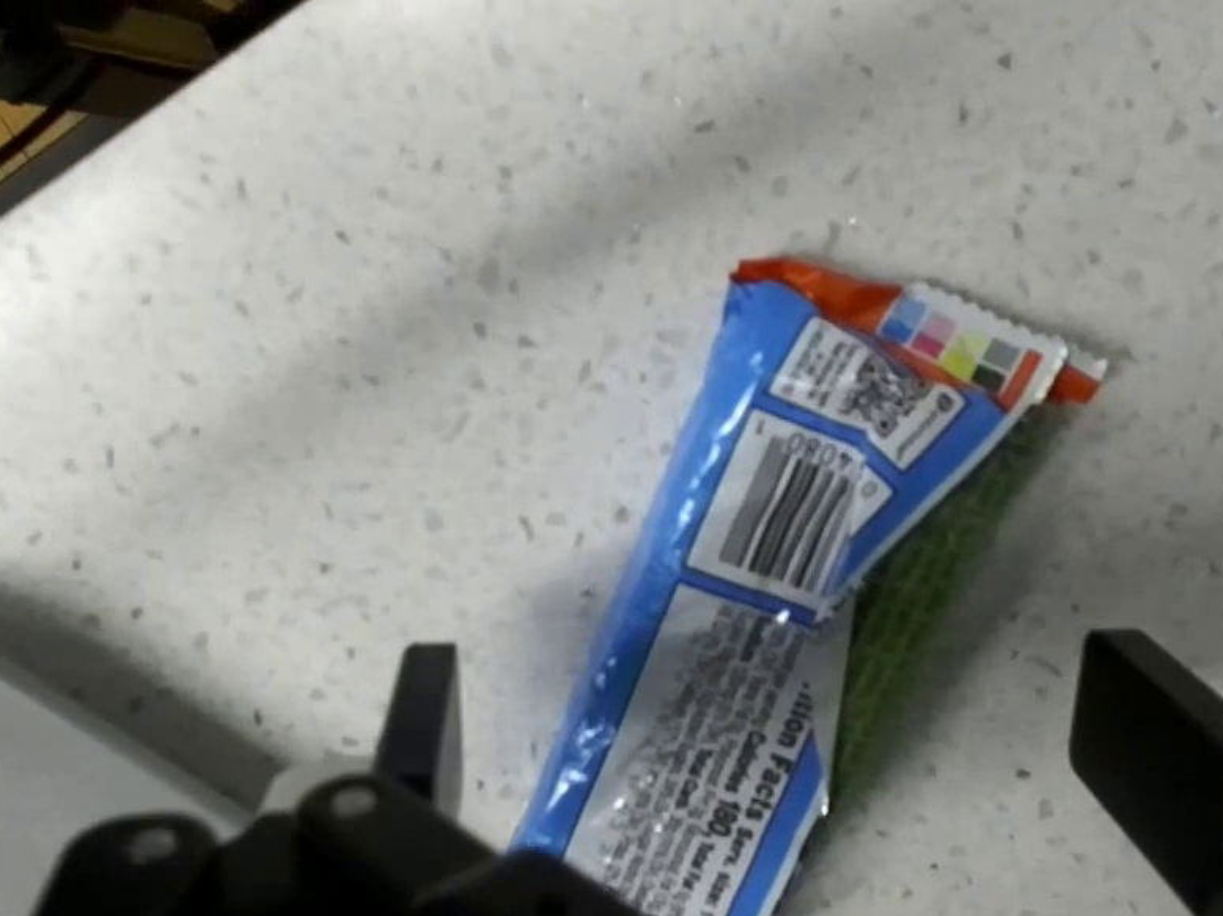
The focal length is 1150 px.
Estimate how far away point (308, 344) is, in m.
0.17
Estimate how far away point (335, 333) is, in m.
0.17
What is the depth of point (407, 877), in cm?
9.9
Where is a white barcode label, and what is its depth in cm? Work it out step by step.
Position in the image: (797, 500)
Edges: (762, 591), (826, 438)
Size in pixels = √((826 − 762)² + (591 − 438)²) = 166 px
True size ≈ 2.3 cm
Depth = focal length × true size ÷ size in pixels = 1150 × 2.3 ÷ 166 = 15.9 cm
